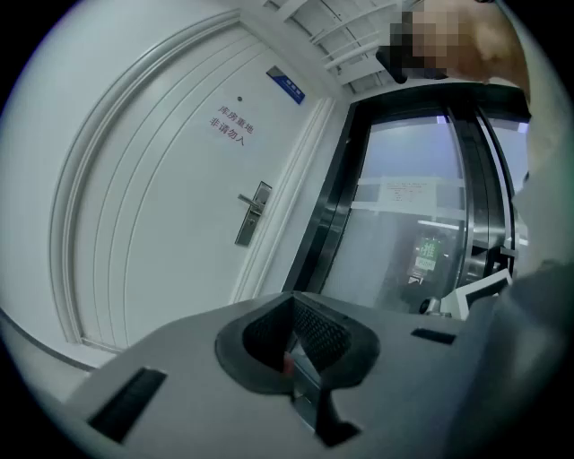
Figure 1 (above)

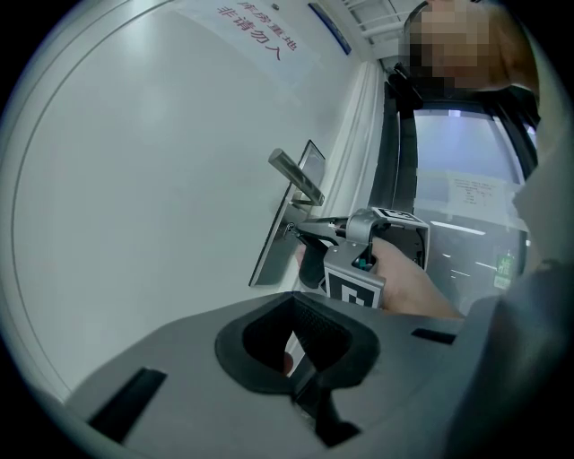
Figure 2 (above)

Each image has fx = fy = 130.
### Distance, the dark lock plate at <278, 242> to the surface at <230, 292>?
12.7 centimeters.

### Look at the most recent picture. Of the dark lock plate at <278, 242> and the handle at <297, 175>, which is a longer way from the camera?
The dark lock plate.

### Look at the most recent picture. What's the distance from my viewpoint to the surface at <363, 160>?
36.4 centimeters.

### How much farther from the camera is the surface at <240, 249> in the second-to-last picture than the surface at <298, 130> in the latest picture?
38.9 centimeters.

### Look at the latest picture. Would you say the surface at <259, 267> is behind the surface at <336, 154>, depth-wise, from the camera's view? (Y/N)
N.

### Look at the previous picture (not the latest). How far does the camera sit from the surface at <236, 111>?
50.0 centimeters.

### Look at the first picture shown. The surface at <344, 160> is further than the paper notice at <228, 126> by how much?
41.6 centimeters.

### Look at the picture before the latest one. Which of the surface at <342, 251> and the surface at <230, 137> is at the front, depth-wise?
The surface at <230, 137>.

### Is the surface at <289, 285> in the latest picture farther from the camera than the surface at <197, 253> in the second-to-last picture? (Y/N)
N.

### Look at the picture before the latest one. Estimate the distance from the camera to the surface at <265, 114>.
58.7 centimeters.

